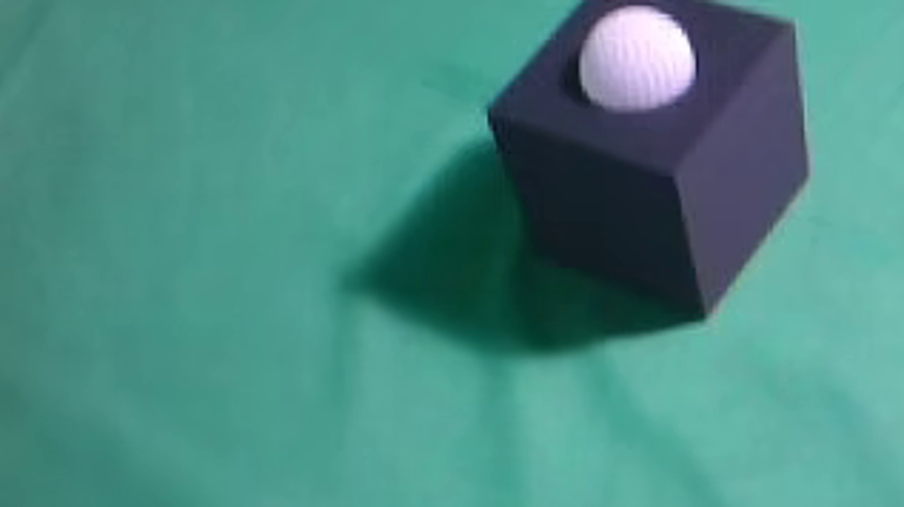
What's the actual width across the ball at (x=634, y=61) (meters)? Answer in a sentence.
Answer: A gripper closing on the ball at (x=634, y=61) needs an opening of about 0.038 meters.
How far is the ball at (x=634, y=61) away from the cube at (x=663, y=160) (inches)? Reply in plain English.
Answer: Straight-line distance, the ball at (x=634, y=61) to the cube at (x=663, y=160): 1.5 inches.
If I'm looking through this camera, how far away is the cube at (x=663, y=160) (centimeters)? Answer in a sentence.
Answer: Relative to the camera, the cube at (x=663, y=160) sits at a depth of 44.8 centimeters.
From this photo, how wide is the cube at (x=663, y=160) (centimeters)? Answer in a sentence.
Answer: The physical width of the cube at (x=663, y=160) comes out to 11.3 centimeters.
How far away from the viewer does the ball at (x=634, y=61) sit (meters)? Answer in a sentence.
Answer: In this image, the depth of the ball at (x=634, y=61) is roughly 0.462 meters.
